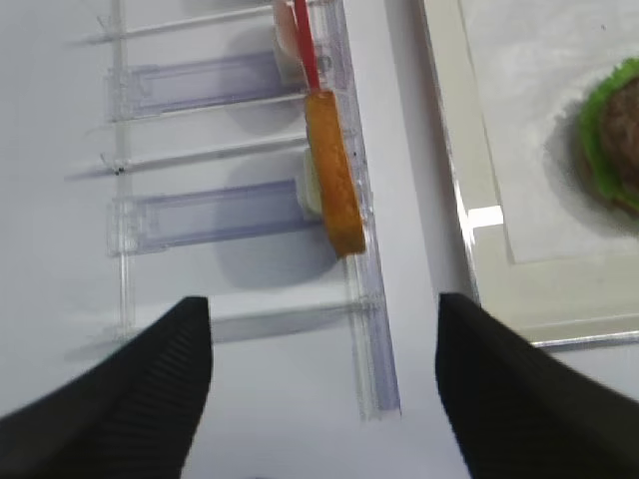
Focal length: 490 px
1. Do I correct left or right to get aligned with the patty?
right
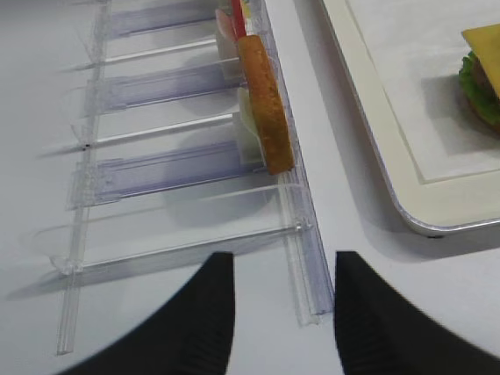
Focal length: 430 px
2. Do I correct left or right to get aligned with the tray at (459, 203)?
right
